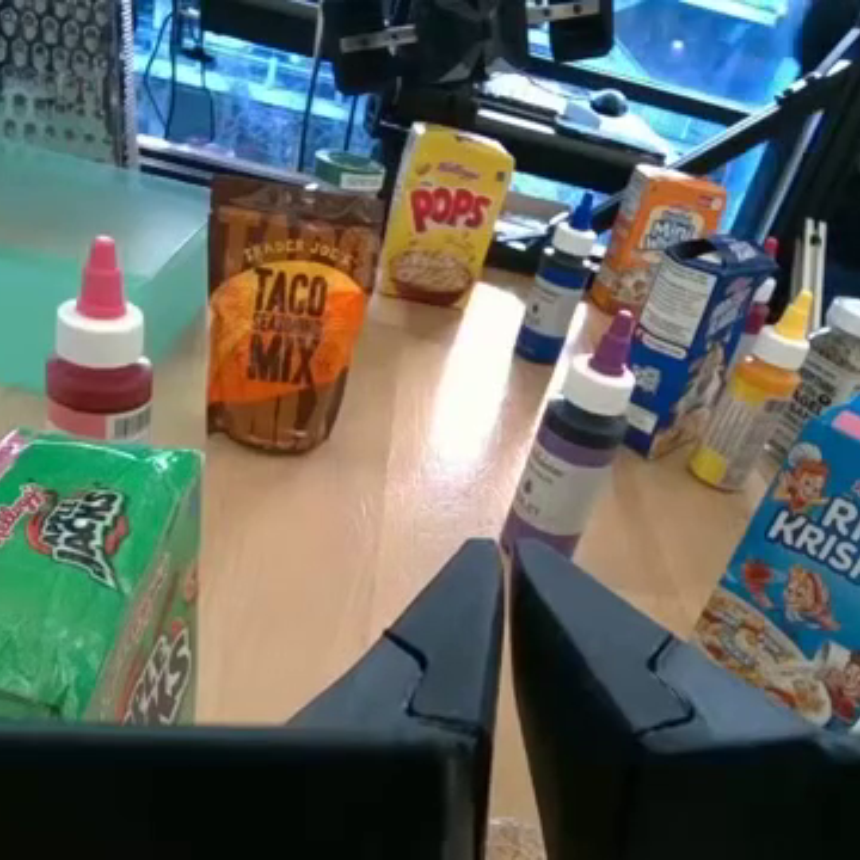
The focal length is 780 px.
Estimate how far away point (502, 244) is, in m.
0.724
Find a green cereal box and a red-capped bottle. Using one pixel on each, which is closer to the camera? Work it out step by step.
Green cereal box: pixel (20, 617), depth ≈ 11.0 cm
Red-capped bottle: pixel (99, 381), depth ≈ 25.5 cm
Comparison: 11.0 < 25.5
Closer to the camera: green cereal box
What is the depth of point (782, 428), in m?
0.508
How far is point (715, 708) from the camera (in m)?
0.061
